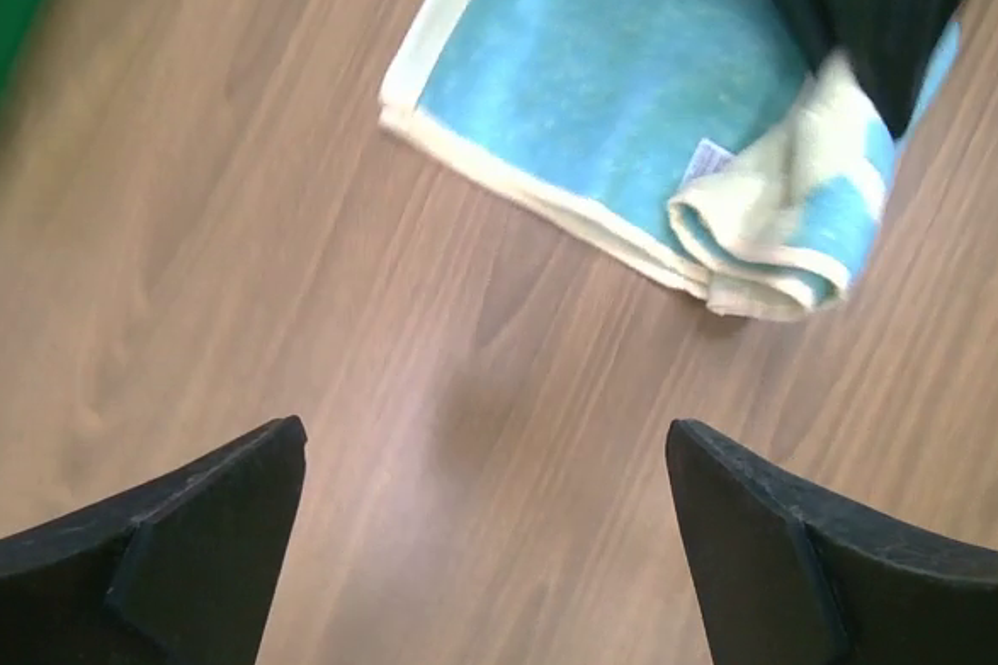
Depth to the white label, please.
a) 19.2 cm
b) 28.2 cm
b
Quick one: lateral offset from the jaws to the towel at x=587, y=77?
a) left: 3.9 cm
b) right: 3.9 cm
b
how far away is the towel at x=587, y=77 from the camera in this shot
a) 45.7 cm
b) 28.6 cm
b
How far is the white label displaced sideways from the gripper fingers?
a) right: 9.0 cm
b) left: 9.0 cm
a
